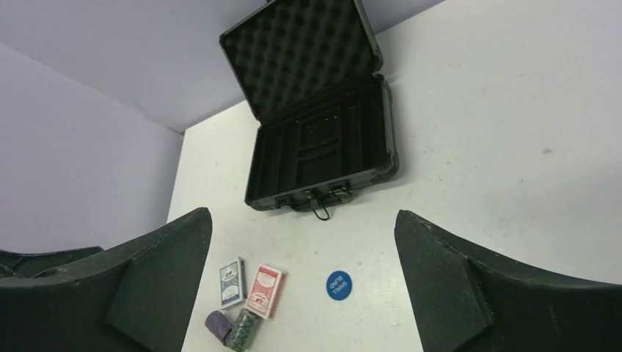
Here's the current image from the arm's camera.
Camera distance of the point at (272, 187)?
67.8 cm

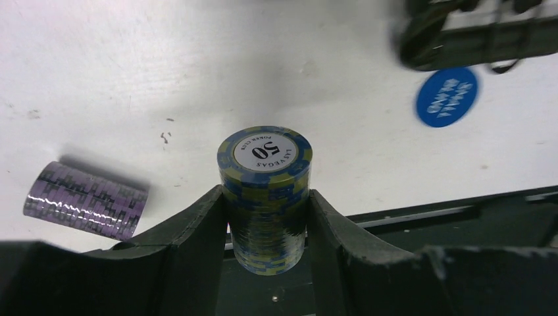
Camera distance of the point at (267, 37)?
17.7 cm

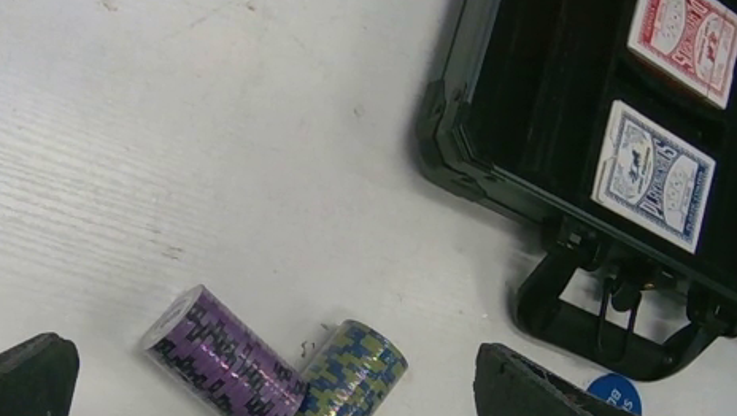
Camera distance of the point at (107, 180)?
31.2 cm

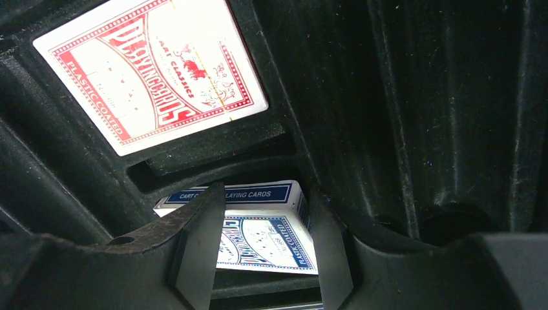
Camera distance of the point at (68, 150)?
16.4 cm

